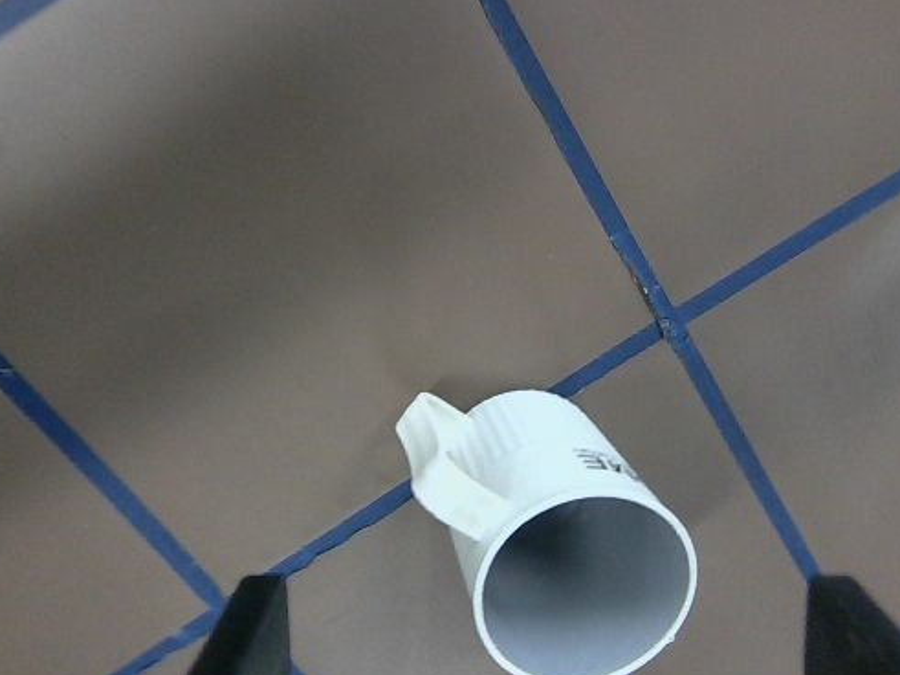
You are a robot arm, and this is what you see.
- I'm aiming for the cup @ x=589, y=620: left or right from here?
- Hmm, right.
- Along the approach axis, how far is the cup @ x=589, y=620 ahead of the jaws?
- About 7.2 in.
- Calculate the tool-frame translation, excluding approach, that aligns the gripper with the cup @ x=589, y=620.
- It's 1.3 in right and 3.9 in down in the gripper's frame.
